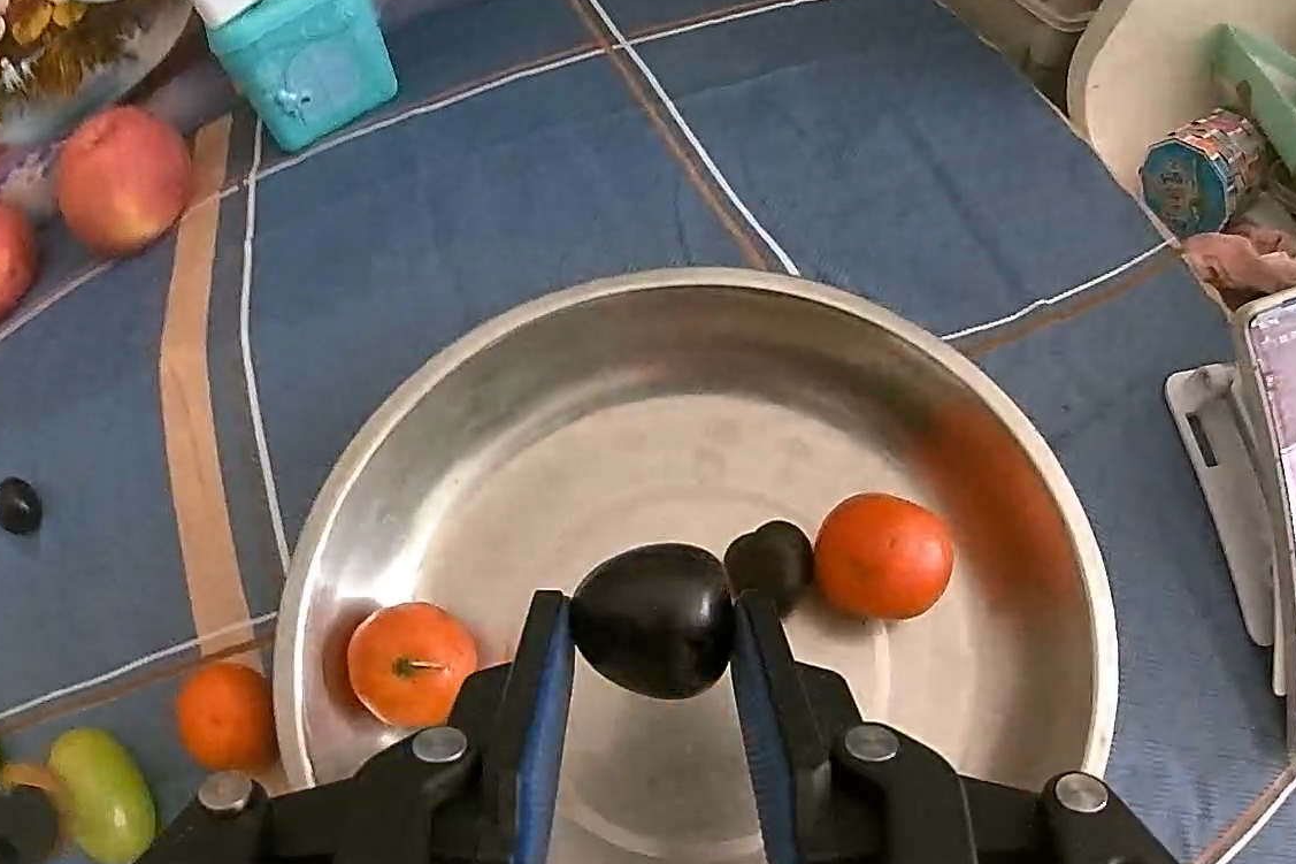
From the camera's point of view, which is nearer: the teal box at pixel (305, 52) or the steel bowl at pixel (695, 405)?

the steel bowl

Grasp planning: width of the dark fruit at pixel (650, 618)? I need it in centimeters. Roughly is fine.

about 3 cm

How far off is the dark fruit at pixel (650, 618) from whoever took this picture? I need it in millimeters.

about 108 mm

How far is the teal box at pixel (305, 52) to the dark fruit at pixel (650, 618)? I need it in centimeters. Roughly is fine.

about 31 cm

